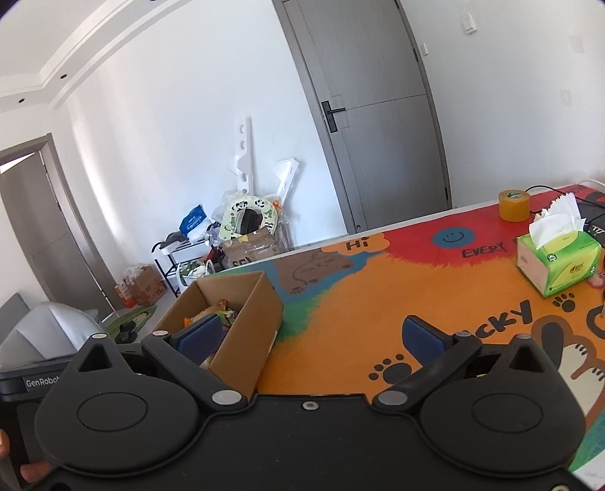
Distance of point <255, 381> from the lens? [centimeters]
approx. 34.6 centimeters
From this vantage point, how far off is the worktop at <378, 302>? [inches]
approx. 17.7 inches
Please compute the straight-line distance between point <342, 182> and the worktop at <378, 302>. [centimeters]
approx. 168.7 centimeters
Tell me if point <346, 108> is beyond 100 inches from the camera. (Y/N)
N
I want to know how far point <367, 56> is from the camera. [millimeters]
approx. 1599 millimeters
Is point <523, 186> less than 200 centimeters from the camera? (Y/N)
Y
